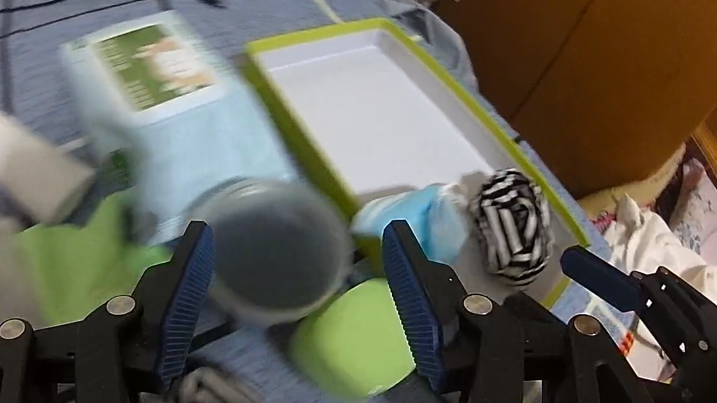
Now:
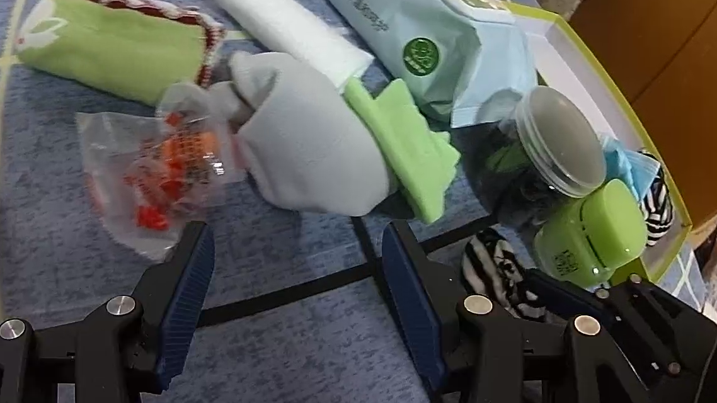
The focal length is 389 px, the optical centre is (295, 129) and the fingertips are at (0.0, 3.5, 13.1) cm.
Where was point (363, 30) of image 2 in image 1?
[91, 139]
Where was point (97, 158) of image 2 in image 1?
out of view
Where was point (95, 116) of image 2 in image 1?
out of view
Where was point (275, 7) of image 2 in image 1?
out of view
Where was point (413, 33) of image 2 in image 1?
[108, 145]
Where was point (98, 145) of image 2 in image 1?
out of view
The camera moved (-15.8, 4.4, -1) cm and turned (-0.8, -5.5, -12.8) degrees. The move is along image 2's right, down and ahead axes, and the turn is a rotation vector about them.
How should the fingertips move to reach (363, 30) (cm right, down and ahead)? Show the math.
In image 1: (91, 139)
Lens distortion: too large to triangulate
Depth by eye ≈ 25.2 cm
Right of the camera ≈ 4.5 cm
Down from the camera ≈ -6.6 cm
Offset = (right, down, depth) − fingertips = (4.5, -6.6, 25.2) − (0.0, 3.5, 13.1) = (4.5, -10.1, 12.1) cm
Would the fingertips close on that exact spot? no
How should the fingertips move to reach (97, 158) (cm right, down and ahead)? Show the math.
In image 1: out of view, so can't triangulate
Depth by eye ≈ 14.8 cm
Right of the camera ≈ -8.3 cm
Down from the camera ≈ 1.2 cm
Offset = (right, down, depth) − fingertips = (-8.3, 1.2, 14.8) − (0.0, 3.5, 13.1) = (-8.3, -2.3, 1.7) cm
Would the fingertips close on that exact spot? no
